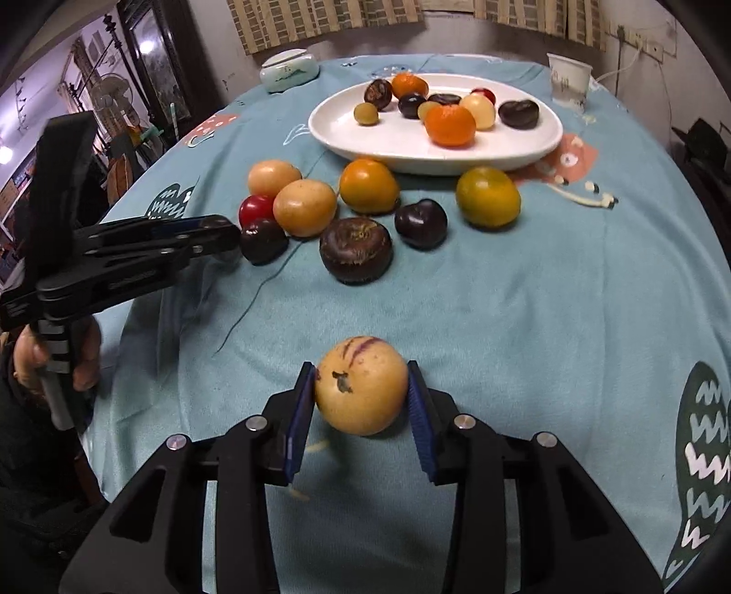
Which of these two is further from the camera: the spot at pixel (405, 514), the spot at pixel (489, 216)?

The spot at pixel (489, 216).

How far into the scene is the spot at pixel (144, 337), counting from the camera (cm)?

17.0 cm.

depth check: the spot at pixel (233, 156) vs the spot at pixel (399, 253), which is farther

The spot at pixel (233, 156).

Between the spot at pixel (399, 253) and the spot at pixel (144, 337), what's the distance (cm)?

20.1 cm.

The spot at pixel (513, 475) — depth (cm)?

6.1 cm.

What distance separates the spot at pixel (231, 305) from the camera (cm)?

17.0 cm.

